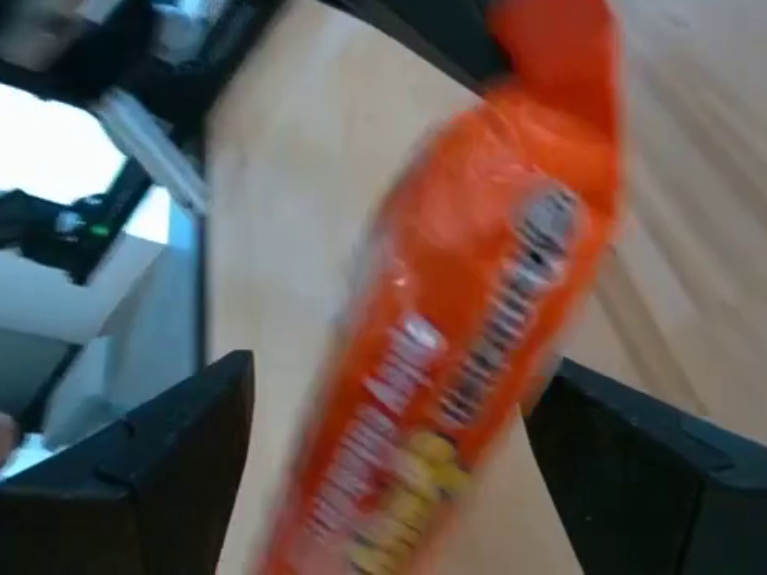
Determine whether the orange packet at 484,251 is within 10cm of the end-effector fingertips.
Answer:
yep
